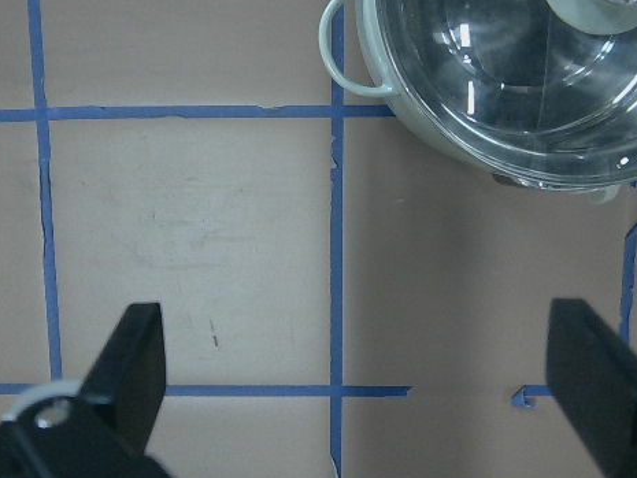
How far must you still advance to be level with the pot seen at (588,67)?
Roughly 31.4 cm
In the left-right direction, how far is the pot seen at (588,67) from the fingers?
Right 18.0 cm
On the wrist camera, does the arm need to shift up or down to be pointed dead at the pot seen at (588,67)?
Up
